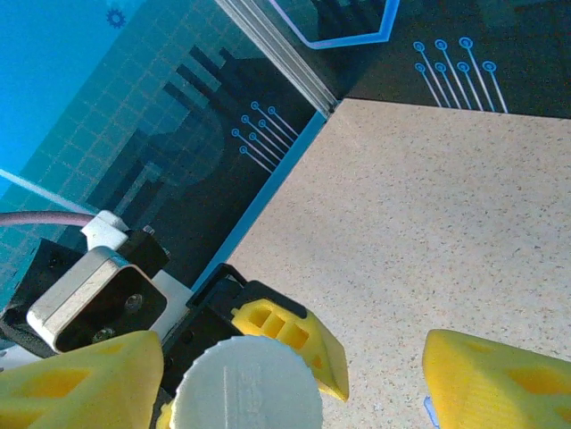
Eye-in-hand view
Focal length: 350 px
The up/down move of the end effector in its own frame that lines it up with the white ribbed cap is 1.1 cm down.
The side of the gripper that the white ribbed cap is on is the left.
